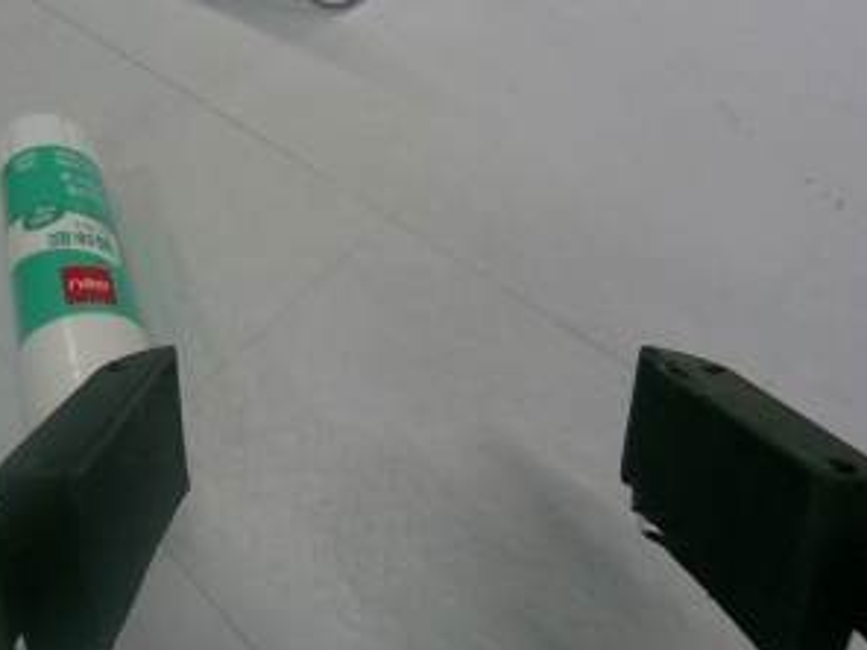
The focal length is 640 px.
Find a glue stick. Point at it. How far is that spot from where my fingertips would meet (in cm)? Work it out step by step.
Where the fingertips would meet: pixel (397, 387), depth ≈ 11.2 cm
Glue stick: pixel (77, 329), depth ≈ 12.5 cm
Ahead = object depth - fingertip depth = 12.5 - 11.2 = 1.3 cm
Right of the fingertips ≈ -6.2 cm
Down from the fingertips ≈ -1.1 cm
Total distance = sqrt(ahead^2 + right^2 + down^2) = sqrt(1.3^2 + (-6.2)^2 + (-1.1)^2) = 6.4 cm
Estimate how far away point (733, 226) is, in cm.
15.5
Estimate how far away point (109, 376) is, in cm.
8.6
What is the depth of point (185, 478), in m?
0.097
